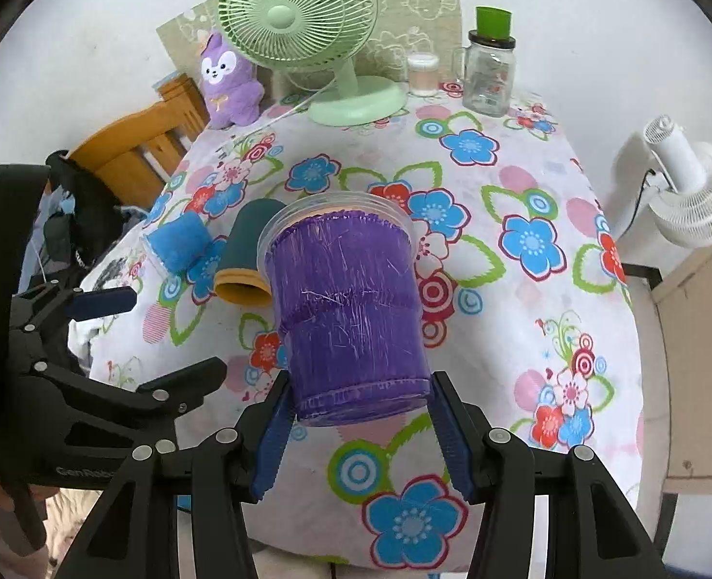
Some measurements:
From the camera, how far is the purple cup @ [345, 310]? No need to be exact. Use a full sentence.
The distance between the camera and the purple cup @ [345, 310] comes out to 9 cm.
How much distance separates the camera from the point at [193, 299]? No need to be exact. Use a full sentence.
By my estimate, the point at [193, 299] is 33 cm from the camera.
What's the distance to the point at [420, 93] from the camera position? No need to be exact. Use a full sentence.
In camera coordinates, the point at [420, 93] has a depth of 44 cm.
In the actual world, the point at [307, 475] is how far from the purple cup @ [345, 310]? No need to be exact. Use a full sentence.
Measured point to point, the point at [307, 475] and the purple cup @ [345, 310] are 20 cm apart.
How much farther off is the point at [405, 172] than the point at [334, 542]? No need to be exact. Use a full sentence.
The difference in camera distance, the point at [405, 172] minus the point at [334, 542], is 17 cm.
